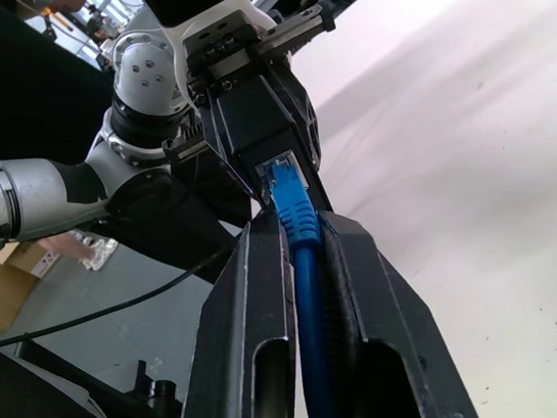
**Question:** How do the spot at pixel <232, 24> and the spot at pixel <5, 167> compare, which is closer to the camera?
A. the spot at pixel <232, 24>
B. the spot at pixel <5, 167>
**Answer:** A.

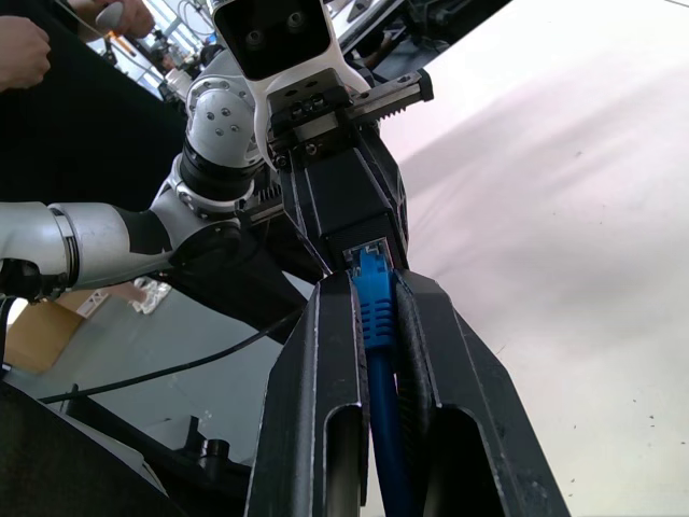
**Question:** How do the spot at pixel <379, 462> and the spot at pixel <234, 165> compare, which is closer to the camera?
A. the spot at pixel <379, 462>
B. the spot at pixel <234, 165>
**Answer:** A.

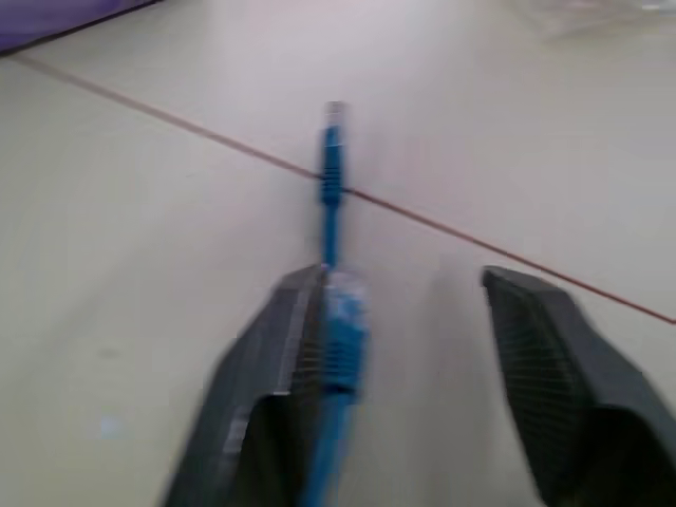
**Question:** How do the spot at pixel <373, 298> and the spot at pixel <410, 471> compare, which is closer to the camera?
A. the spot at pixel <410, 471>
B. the spot at pixel <373, 298>
**Answer:** A.

